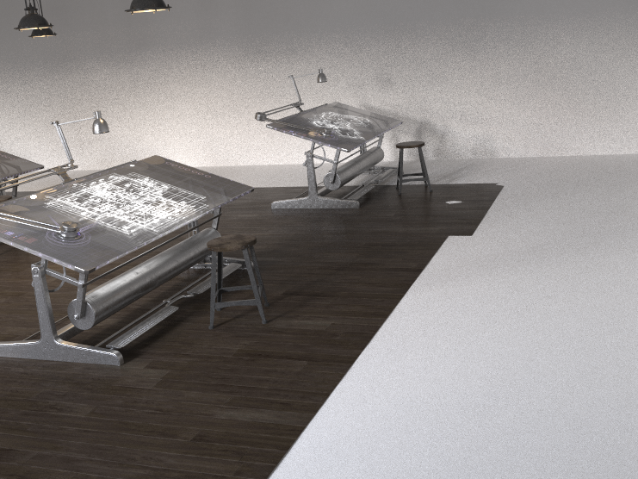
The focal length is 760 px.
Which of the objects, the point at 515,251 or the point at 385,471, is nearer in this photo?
the point at 385,471

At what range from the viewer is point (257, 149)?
430 inches

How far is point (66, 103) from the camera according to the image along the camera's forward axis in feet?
39.0

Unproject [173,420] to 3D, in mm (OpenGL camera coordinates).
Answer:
(-701, -871, -3792)

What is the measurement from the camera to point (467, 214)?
7.03 meters

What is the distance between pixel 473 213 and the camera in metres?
7.07

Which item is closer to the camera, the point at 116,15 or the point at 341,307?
the point at 341,307

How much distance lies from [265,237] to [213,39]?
4.76m

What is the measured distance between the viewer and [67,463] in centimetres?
351

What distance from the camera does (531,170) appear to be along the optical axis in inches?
344

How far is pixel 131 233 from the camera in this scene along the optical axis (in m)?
4.76

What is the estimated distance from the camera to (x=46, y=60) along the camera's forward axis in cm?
1182

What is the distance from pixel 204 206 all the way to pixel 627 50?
19.4 feet

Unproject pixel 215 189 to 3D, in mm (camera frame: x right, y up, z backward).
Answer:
(-784, 385, -5814)

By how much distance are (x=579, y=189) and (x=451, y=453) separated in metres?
5.01

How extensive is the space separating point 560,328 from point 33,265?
3087 mm

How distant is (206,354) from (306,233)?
8.47 ft

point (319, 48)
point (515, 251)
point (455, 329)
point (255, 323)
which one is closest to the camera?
point (455, 329)

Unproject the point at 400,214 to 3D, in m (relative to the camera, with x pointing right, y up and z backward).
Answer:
(0.78, 0.24, -7.29)

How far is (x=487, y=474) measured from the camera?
3.08 m

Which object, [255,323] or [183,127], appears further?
[183,127]

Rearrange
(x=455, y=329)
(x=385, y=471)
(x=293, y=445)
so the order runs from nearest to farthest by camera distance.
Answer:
(x=385, y=471), (x=293, y=445), (x=455, y=329)

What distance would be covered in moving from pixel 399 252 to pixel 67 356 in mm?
2644
